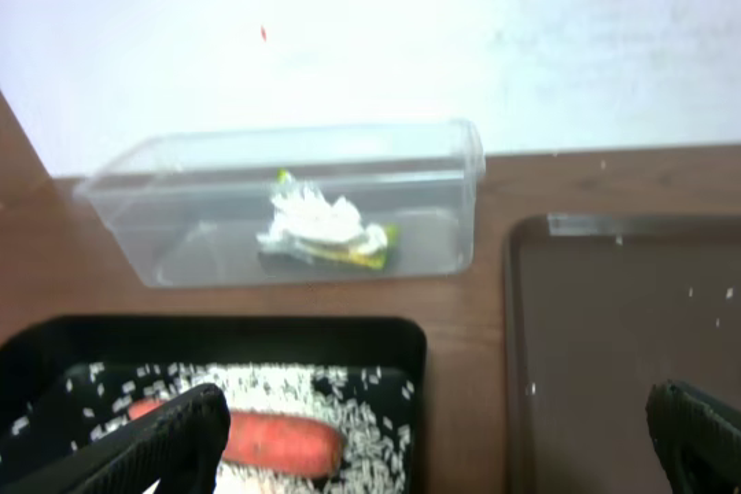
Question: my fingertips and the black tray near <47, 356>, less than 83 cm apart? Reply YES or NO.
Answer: YES

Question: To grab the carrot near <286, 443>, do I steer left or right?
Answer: Left

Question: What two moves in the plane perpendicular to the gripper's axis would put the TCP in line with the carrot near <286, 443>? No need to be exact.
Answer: Left: 8 cm, down: 12 cm

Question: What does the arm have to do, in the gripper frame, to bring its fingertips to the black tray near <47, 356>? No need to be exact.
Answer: Left: 27 cm, down: 13 cm, forward: 17 cm

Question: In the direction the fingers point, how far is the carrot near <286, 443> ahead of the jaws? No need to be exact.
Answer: 9 cm

